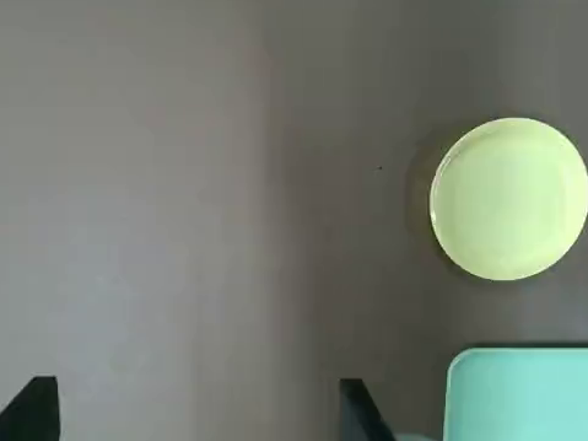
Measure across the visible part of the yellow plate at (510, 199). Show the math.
Real size ≈ 18.7 cm
Edges: (508, 118), (508, 280)
Size in pixels = 280 - 118 = 162 px
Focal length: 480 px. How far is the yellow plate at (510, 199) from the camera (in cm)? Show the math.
Distance from the camera = focal length × real size / size in pixels = 480 × 18.7 / 162 = 55.4 cm
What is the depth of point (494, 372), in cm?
57.6
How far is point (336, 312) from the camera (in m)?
0.57
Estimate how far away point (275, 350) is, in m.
0.57
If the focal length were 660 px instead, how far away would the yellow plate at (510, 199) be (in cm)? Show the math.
Distance from the camera = focal length × real size / size in pixels = 660 × 18.7 / 162 = 76.2 cm
